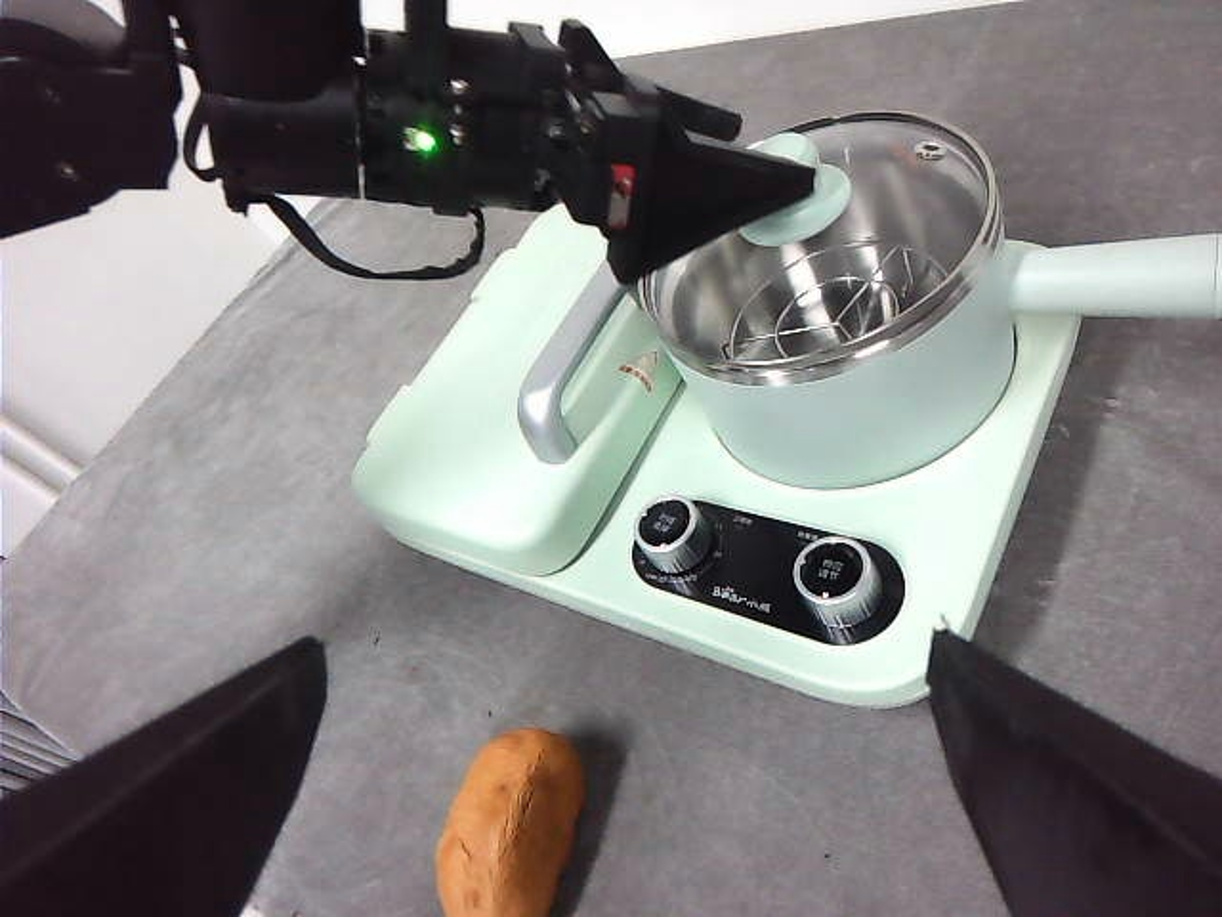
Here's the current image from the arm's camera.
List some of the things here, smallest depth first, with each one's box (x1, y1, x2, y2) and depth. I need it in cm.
mint green saucepan: [638, 113, 1222, 487]; 33.9 cm
orange sweet potato: [435, 728, 584, 917]; 37.5 cm

